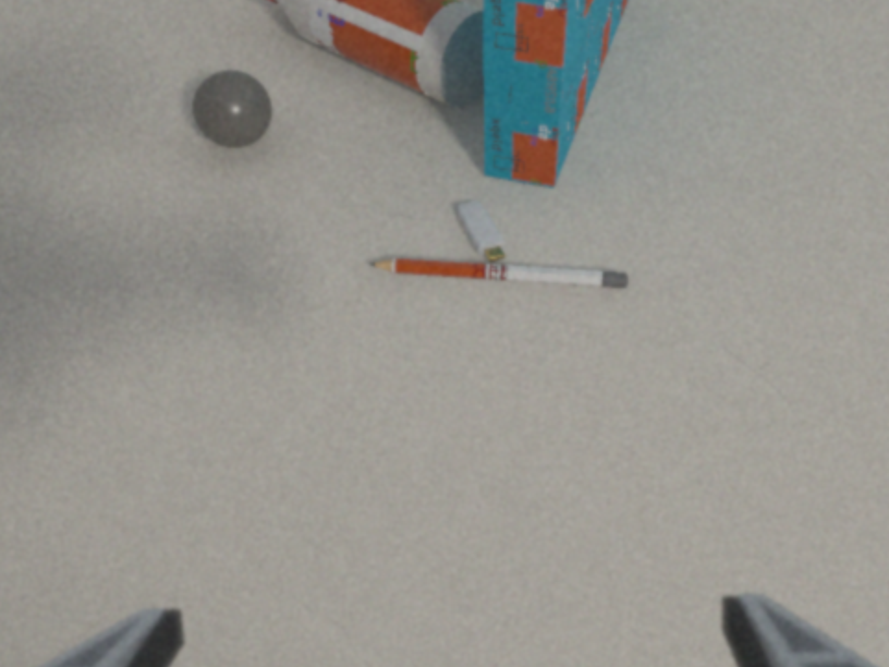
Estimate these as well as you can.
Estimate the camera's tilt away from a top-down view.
43°
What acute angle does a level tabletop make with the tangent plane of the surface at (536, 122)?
90°
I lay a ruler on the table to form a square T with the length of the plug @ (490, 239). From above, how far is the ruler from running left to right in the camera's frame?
16°
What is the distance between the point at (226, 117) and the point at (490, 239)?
149 millimetres
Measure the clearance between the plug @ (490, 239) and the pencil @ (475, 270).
5 millimetres
